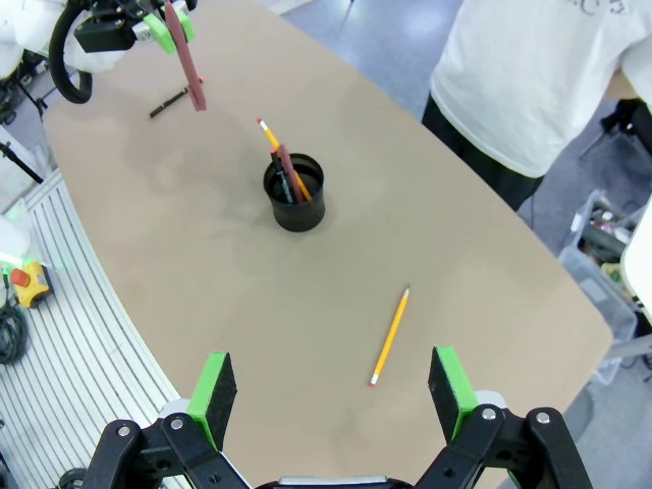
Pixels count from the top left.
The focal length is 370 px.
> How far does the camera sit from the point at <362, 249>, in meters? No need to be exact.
0.56 m
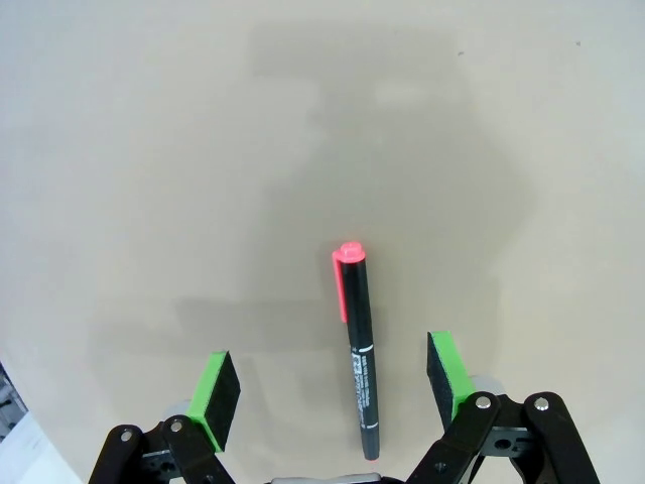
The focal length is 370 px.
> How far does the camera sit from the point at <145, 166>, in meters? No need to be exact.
0.15 m
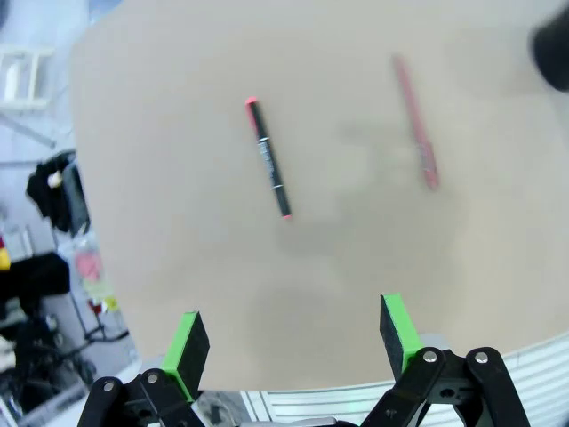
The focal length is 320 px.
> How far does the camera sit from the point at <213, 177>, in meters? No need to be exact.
0.37 m
